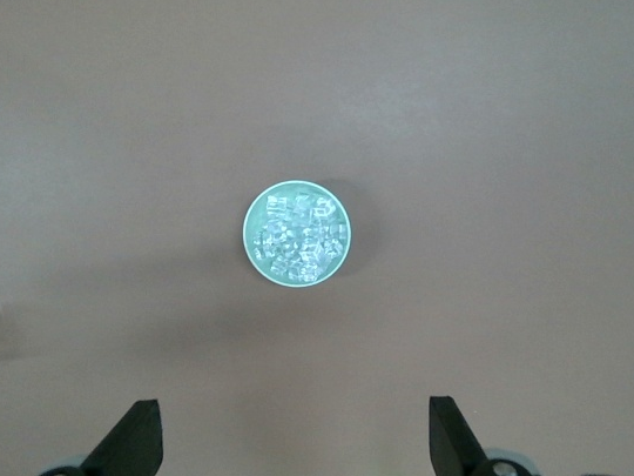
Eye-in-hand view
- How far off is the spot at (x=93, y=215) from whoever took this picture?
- 62.6 cm
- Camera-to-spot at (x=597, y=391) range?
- 63.6 cm
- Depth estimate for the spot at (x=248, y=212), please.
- 56.2 cm
